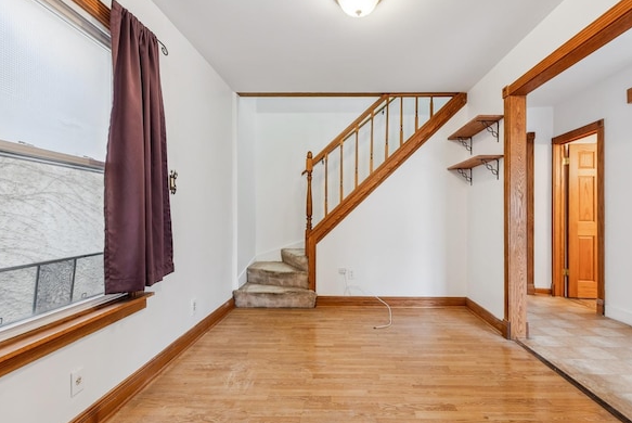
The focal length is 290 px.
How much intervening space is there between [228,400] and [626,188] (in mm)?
3948

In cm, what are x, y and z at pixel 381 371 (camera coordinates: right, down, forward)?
(46, 112, 199)

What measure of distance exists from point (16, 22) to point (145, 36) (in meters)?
0.65

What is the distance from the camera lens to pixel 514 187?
2.45 metres

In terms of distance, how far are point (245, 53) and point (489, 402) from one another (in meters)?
3.09

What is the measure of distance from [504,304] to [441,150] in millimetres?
1806

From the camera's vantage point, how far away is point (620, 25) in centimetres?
153

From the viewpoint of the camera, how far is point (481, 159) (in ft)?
9.11

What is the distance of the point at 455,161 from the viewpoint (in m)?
3.36

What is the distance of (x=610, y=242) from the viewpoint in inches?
114

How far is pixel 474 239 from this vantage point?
10.4 ft

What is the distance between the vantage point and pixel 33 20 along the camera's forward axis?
1307mm

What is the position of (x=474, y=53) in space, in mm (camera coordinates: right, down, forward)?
(1364, -1352, 2484)

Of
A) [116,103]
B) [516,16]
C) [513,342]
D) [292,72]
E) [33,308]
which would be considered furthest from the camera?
[292,72]

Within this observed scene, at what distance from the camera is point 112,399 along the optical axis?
1.60 metres

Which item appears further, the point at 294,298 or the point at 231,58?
the point at 294,298

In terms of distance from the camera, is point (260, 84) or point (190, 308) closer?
point (190, 308)

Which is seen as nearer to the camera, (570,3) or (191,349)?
(570,3)

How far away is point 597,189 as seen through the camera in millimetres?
3067

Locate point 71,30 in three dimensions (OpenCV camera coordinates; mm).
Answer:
(-1182, -872, 1478)

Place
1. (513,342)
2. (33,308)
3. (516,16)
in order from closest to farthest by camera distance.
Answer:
(33,308) < (516,16) < (513,342)

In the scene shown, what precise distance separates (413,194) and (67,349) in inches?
126

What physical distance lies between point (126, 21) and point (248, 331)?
2.43m
